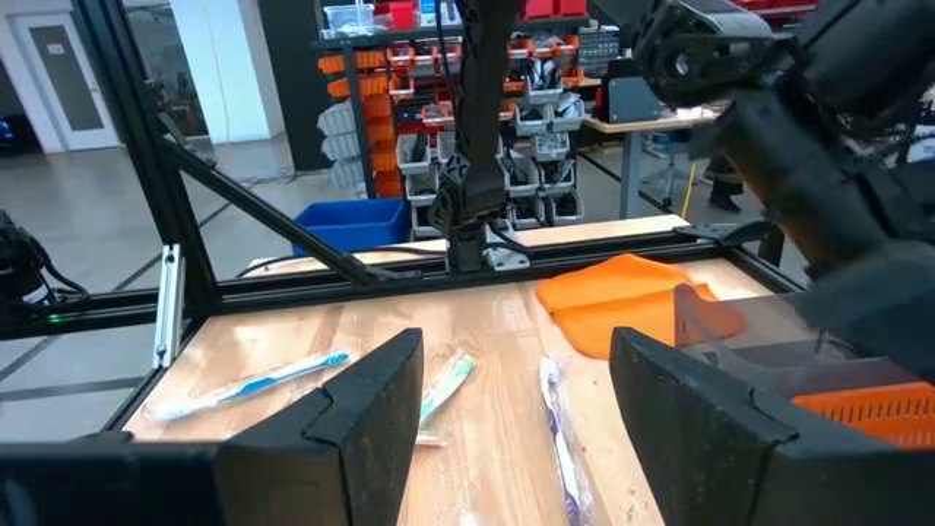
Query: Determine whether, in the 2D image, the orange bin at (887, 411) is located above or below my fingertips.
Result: below
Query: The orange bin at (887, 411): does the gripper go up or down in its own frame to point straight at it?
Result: down
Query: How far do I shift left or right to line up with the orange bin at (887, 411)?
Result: right 29.2 cm
